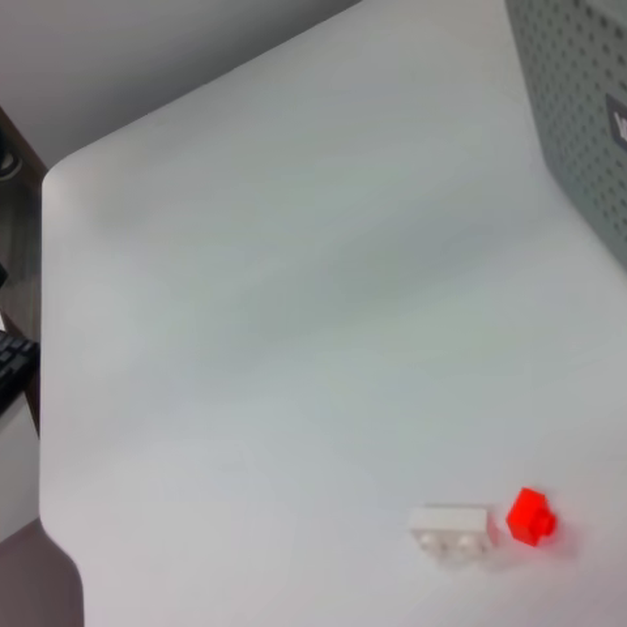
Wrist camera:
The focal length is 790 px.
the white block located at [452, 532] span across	2.1 centimetres
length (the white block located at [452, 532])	3.3 centimetres
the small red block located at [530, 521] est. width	1.8 centimetres
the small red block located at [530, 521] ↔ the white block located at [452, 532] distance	3.0 centimetres
